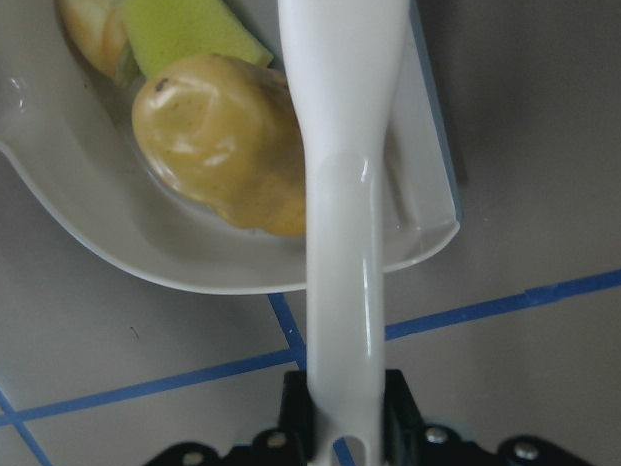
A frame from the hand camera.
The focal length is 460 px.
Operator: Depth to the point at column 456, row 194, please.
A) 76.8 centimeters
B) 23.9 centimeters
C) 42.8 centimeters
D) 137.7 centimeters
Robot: B)
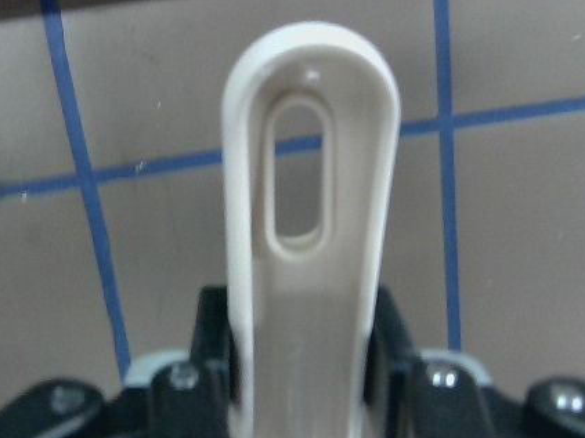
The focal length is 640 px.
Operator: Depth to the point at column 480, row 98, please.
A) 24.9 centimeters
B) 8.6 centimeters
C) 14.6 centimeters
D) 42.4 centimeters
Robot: D)
